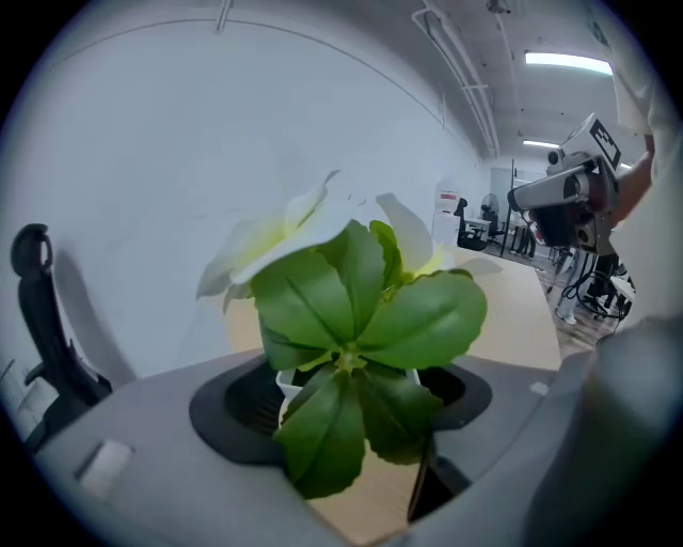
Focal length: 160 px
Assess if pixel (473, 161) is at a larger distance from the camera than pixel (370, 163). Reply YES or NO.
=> YES
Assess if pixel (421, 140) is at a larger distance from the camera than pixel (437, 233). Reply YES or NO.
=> NO
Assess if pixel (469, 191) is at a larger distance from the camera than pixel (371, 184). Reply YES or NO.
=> YES
